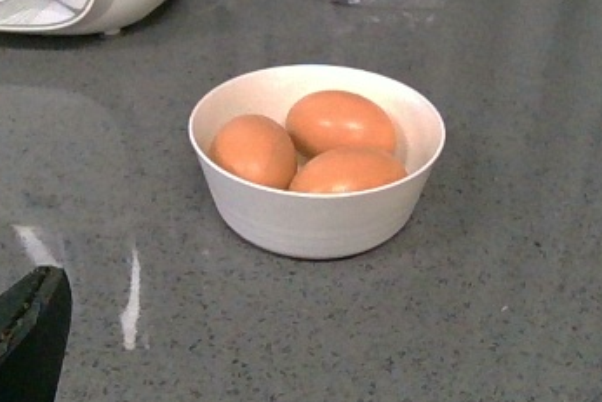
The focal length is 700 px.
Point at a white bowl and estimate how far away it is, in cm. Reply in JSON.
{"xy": [293, 225], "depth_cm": 29.1}
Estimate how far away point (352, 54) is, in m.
0.504
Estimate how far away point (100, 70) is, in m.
0.478
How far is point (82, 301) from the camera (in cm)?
28.9
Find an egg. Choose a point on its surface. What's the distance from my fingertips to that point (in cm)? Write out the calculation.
Where the fingertips would meet: pixel (336, 286), depth ≈ 10.0 cm
Egg: pixel (251, 147), depth ≈ 31.6 cm
Forward = object depth - fingertip depth = 31.6 - 10.0 = 21.6 cm
Right of the fingertips ≈ -2.2 cm
Down from the fingertips ≈ -1.5 cm
Distance = √(forward² + right² + down²) = √(21.6² + (-2.2)² + (-1.5)²) = 21.8 cm
